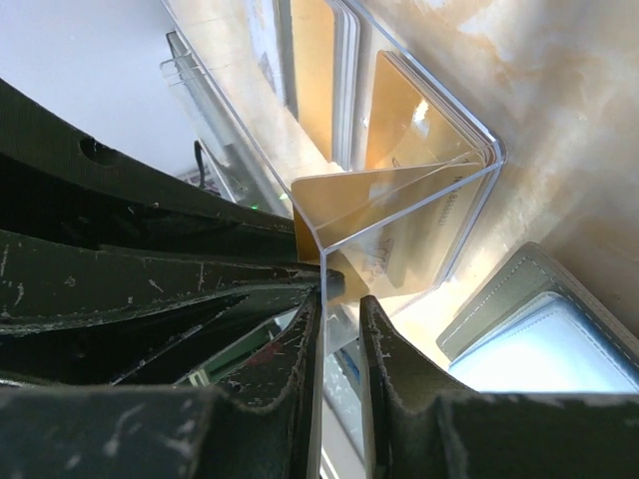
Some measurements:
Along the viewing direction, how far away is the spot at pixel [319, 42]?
18.3 centimeters
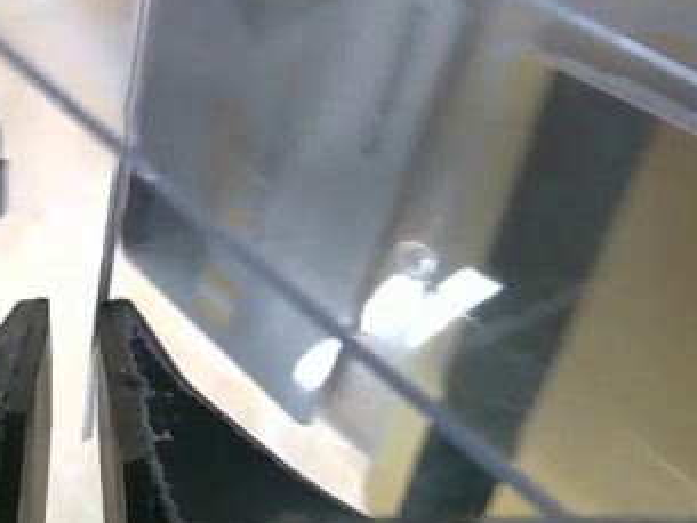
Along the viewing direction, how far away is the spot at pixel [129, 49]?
18.3 centimeters
